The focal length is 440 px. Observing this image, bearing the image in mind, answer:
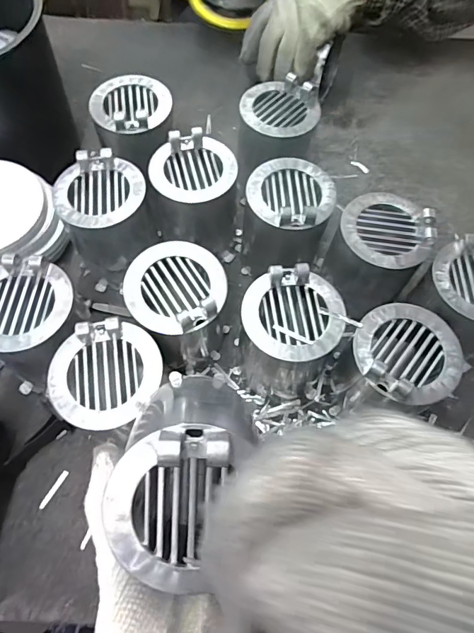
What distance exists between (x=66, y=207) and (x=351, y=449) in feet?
1.298

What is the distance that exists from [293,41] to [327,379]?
0.426 meters

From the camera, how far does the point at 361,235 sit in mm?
410

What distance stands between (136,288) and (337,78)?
50.4 cm

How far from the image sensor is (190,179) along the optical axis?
43.9cm

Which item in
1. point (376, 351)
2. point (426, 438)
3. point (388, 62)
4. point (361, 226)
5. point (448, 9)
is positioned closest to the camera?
point (426, 438)

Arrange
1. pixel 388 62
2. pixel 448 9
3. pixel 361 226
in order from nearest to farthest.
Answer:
pixel 361 226
pixel 448 9
pixel 388 62

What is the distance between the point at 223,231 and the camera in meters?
0.492

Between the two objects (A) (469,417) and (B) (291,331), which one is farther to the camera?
(A) (469,417)

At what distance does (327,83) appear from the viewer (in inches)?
25.64

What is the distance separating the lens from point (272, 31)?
0.563 metres

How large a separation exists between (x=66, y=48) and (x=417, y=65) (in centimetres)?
55.9

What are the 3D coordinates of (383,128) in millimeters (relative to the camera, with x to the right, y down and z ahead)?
(211, -271, 632)

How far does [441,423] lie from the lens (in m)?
0.451

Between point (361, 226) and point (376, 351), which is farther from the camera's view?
point (361, 226)

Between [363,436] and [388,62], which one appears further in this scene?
[388,62]

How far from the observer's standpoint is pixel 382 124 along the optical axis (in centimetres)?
63.5

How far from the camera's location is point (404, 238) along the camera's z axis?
0.414 meters

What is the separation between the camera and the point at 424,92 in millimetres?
664

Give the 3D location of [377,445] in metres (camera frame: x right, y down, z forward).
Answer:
(0.042, 0.038, 0.131)

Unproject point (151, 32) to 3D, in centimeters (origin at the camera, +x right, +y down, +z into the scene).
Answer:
(-14.0, -46.2, 71.4)

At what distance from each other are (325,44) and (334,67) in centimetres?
10.0

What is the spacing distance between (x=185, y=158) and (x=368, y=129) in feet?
1.049
